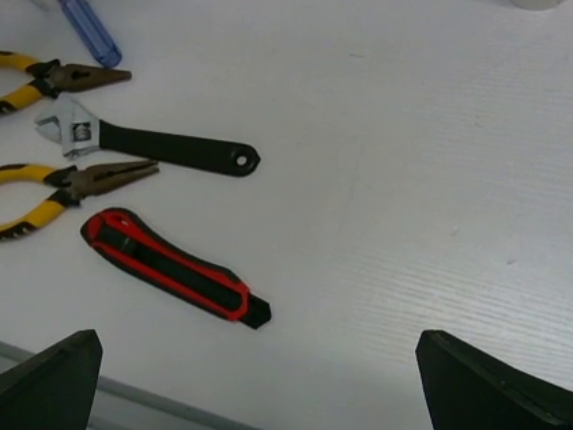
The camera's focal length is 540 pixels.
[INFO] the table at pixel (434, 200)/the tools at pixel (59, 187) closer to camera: table
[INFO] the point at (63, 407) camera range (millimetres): 117
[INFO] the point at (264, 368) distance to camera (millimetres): 357
